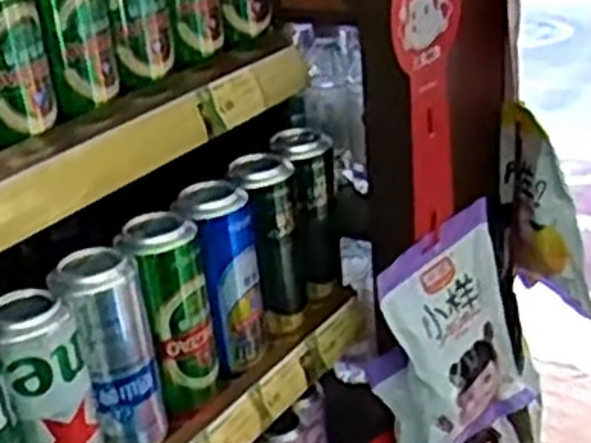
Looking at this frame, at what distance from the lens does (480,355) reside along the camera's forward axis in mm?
935

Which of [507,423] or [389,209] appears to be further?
[507,423]

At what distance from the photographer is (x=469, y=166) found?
1.082 metres

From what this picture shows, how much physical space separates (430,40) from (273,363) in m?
0.314

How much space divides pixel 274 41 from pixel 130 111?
0.568 feet

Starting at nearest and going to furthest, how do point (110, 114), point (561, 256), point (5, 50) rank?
1. point (5, 50)
2. point (110, 114)
3. point (561, 256)

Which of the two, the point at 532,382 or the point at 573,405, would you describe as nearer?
the point at 532,382

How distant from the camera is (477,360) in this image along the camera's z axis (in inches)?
36.63

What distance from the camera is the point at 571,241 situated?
0.961 m

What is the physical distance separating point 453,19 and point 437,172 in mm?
137

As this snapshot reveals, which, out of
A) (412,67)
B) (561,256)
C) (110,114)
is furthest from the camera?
(561,256)

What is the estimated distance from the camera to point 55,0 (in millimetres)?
648

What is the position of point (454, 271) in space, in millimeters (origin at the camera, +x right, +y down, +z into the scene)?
(152, 48, 902)

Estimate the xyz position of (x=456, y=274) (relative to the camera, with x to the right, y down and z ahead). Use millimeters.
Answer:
(155, 51, 907)

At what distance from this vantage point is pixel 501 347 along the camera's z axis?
3.147 feet

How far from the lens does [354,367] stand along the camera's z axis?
122.4 centimetres

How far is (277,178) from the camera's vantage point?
80.6cm

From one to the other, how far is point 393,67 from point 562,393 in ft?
5.737

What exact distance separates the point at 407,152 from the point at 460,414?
269 mm

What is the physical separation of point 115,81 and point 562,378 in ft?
6.562

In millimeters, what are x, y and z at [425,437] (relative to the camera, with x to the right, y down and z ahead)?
(126, 209, 907)

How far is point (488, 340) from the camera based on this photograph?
36.84 inches

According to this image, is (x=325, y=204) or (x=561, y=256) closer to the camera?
(x=325, y=204)
